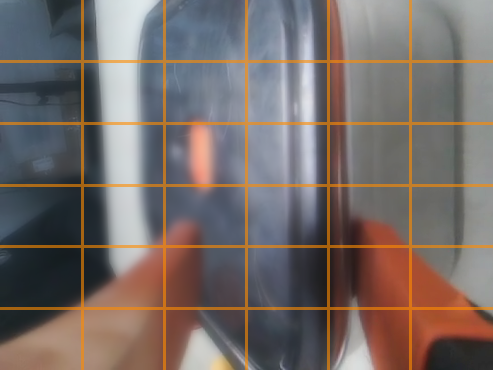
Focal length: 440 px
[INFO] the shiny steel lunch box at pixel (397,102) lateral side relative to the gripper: Right.
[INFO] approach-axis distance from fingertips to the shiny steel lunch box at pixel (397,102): 1.4in.
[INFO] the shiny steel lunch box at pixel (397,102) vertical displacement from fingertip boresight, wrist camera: 1.3in up.
